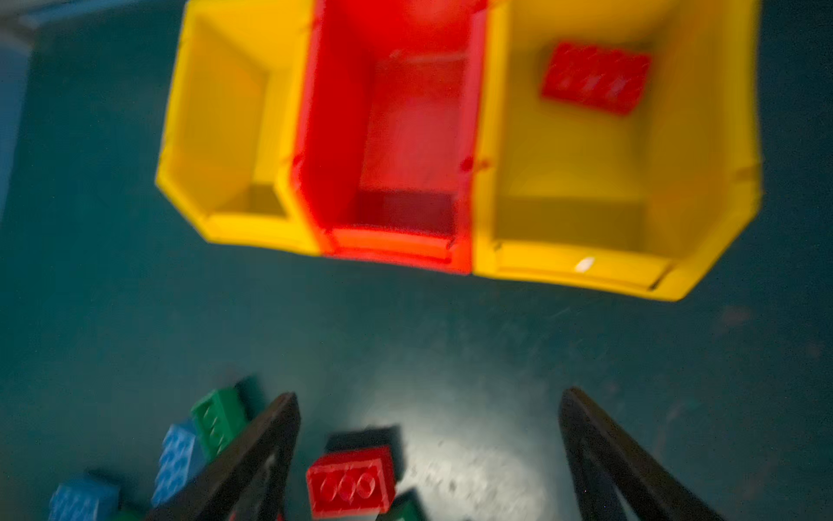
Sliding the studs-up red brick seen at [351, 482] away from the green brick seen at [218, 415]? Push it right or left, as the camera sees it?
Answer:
Right
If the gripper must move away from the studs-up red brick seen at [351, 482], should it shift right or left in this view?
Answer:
Right
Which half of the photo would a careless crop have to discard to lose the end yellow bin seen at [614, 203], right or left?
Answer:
Right
